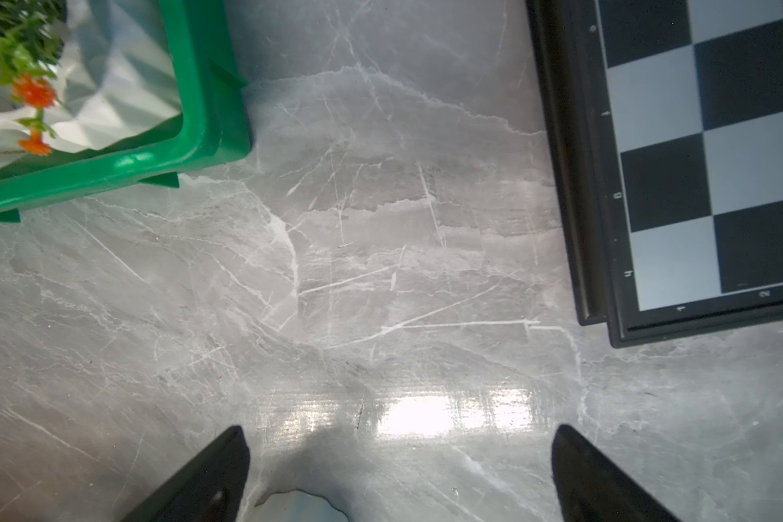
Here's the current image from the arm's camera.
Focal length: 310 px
[INFO] wrist image vertical delta from the gripper's centerline to the chequered board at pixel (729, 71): Up: 9.9 cm
[INFO] the chequered board side relative to gripper (left/right): Right
[INFO] end effector to the chequered board axial: 9.6 cm
